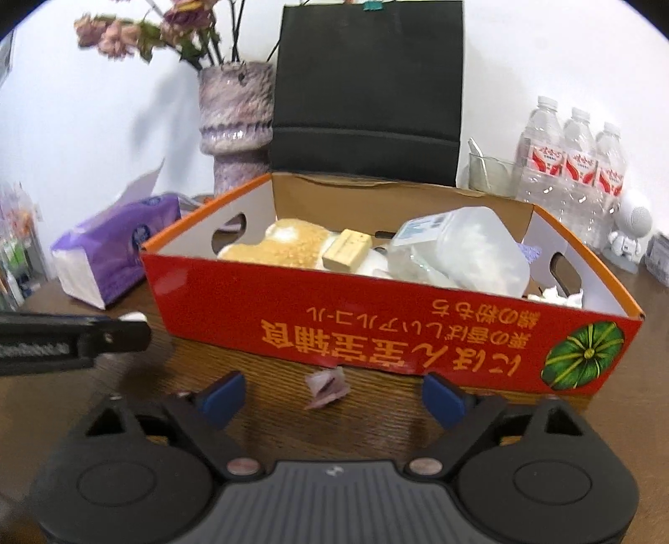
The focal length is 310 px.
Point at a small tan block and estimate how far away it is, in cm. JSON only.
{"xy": [346, 248], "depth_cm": 20.7}
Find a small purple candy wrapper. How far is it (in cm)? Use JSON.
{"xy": [326, 386], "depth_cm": 18.0}
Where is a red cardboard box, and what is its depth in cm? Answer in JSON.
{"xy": [376, 317], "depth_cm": 16.0}
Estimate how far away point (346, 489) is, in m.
0.049
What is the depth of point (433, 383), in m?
0.125
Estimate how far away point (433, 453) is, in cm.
6.1
